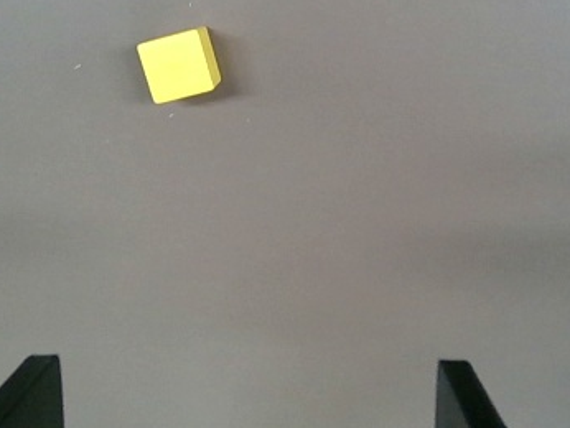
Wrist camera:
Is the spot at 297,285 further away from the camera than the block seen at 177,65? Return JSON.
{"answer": true}

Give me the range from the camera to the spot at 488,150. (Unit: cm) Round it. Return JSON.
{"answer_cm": 55}

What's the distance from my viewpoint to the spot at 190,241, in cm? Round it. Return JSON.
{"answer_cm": 59}

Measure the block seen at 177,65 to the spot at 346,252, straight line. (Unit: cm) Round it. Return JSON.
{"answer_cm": 23}

